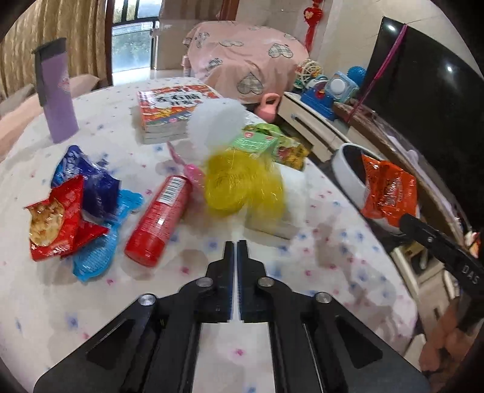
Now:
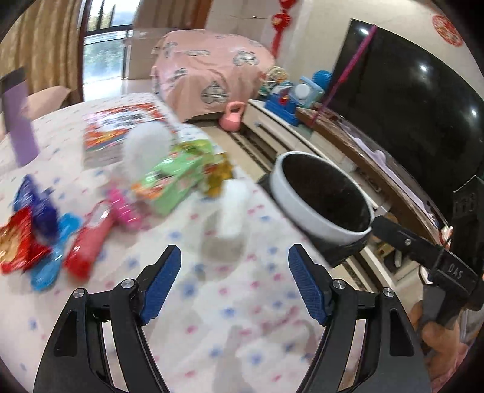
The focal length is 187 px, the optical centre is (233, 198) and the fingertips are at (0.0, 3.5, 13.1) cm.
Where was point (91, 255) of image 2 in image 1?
[164, 237]
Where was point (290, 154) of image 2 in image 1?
[347, 146]
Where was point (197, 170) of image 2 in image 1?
[273, 151]
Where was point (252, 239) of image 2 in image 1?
[328, 222]
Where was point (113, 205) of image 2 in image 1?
[188, 180]
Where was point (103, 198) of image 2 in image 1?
[169, 174]
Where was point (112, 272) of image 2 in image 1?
[185, 258]
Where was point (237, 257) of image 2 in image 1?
[316, 239]
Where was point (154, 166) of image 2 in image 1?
[229, 143]
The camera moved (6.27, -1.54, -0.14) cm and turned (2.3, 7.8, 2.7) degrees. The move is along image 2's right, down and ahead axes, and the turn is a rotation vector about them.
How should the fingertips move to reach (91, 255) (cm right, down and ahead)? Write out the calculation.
Match in image 1: (164, 237)
Lens distortion: too large to triangulate
Depth ≈ 13.1 cm
Right of the camera ≈ -13.2 cm
Down from the camera ≈ 5.3 cm
Offset = (right, down, depth) - fingertips = (-13.2, 5.3, 13.1) - (0.0, 3.5, 13.1) = (-13.2, 1.8, 0.0) cm
Between the fingers? no
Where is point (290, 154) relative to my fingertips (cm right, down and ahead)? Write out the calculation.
Match in image 1: (347, 146)
Lens distortion: too large to triangulate
Depth ≈ 32.4 cm
Right of the camera ≈ 10.6 cm
Down from the camera ≈ -8.0 cm
Offset = (right, down, depth) - fingertips = (10.6, -8.0, 32.4) - (0.0, 3.5, 13.1) = (10.6, -11.5, 19.3) cm
Between the fingers? no
